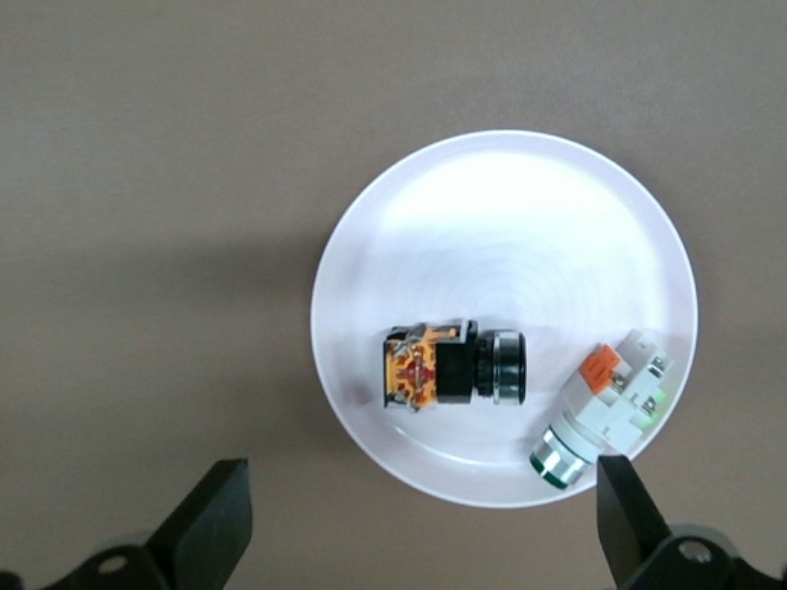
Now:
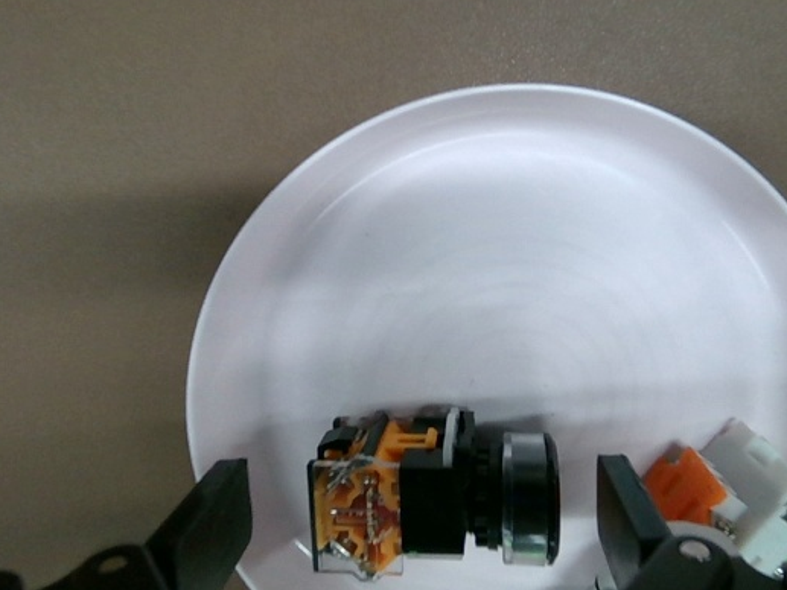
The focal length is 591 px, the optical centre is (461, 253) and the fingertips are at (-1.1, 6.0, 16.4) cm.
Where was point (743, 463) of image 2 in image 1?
[634, 348]
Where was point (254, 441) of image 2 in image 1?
[347, 339]
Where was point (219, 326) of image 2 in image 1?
[333, 267]
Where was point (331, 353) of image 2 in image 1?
[393, 286]
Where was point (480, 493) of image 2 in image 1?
[481, 361]
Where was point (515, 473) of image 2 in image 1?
[500, 352]
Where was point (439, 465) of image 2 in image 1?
[458, 342]
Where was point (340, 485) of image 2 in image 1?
[400, 356]
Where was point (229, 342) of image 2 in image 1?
[336, 278]
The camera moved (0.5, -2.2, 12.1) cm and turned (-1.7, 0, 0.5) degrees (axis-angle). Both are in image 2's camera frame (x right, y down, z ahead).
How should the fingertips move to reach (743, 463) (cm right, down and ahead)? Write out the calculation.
Same point in image 1: (634, 348)
Lens distortion: small
Corrected for the turn = (634, 348) rotated by (1.7, 0, -0.5) degrees = (634, 329)
Shift in y = 329 - 463 = -134 px
Pixels from centre = 329 - 253 = 76 px
Depth = (focal length * move down - pixels from centre * move ahead) / shift = (591 * (-2.2) - 76 * 12.1) / (-134) = (-1300.2 - 919.6) / (-134) = -2219.8 / (-134) = 16.6 cm
Right of the camera = (x - centre x) * depth / focal length = (743 - 461) * 16.6 / 591 = 7.9 cm
Down from the camera = (y - centre y) * depth / focal length = (463 - 253) * 16.6 / 591 = 5.9 cm
From the fingertips = (right, down, depth) - fingertips = (7.9, 5.9, 16.6) - (-1.1, 6.0, 16.4) = (9.0, -0.1, 0.2) cm
Is that point where the fingertips would close? no
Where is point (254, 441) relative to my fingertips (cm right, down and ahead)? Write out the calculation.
Same point in image 1: (347, 339)
Lens distortion: small
Corrected for the turn = (347, 339) rotated by (1.7, 0, -0.5) degrees = (348, 322)
Shift in y = 322 - 441 = -119 px
Pixels from centre = 322 - 253 = 69 px
Depth = (focal length * move down - pixels from centre * move ahead) / shift = (591 * (-2.2) - 69 * 12.1) / (-119) = (-1300.2 - 834.9) / (-119) = -2135.1 / (-119) = 17.9 cm
Right of the camera = (x - centre x) * depth / focal length = (254 - 461) * 17.9 / 591 = -6.3 cm
Down from the camera = (y - centre y) * depth / focal length = (441 - 253) * 17.9 / 591 = 5.7 cm
From the fingertips = (right, down, depth) - fingertips = (-6.3, 5.7, 17.9) - (-1.1, 6.0, 16.4) = (-5.2, -0.3, 1.5) cm
Is that point where the fingertips would close? no
